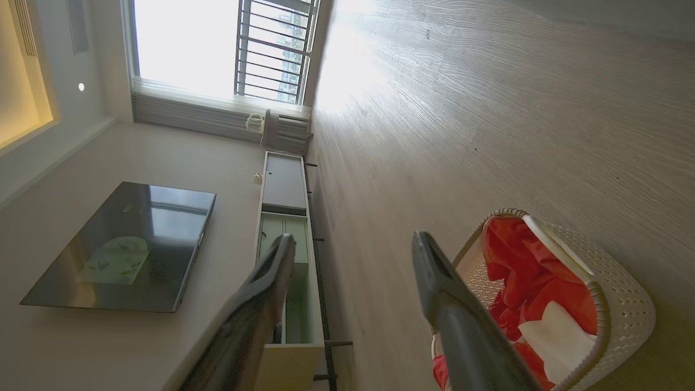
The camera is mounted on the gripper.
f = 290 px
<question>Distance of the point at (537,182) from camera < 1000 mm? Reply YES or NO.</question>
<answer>YES.</answer>
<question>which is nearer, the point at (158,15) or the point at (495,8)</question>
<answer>The point at (495,8).</answer>
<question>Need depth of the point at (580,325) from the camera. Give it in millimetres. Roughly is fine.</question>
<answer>379 mm.</answer>
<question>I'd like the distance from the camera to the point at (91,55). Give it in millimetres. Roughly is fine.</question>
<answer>3155 mm.</answer>
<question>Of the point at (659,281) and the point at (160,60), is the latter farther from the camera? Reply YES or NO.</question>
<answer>YES.</answer>
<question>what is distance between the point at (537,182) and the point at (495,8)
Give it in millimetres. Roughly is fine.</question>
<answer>467 mm.</answer>
